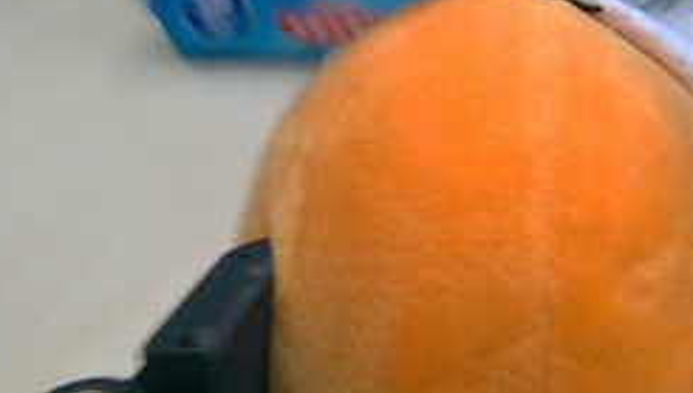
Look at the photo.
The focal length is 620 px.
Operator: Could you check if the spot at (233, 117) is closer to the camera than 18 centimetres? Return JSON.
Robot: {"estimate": false}
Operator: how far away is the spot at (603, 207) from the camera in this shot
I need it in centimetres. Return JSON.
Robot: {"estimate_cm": 7.1}
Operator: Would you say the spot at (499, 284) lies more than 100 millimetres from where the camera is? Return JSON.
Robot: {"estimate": false}
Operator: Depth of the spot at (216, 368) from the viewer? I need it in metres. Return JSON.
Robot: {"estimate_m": 0.067}
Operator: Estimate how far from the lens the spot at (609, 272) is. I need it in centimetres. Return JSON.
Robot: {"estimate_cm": 6.8}
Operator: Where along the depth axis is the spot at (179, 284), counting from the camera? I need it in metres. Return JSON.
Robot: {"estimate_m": 0.230}
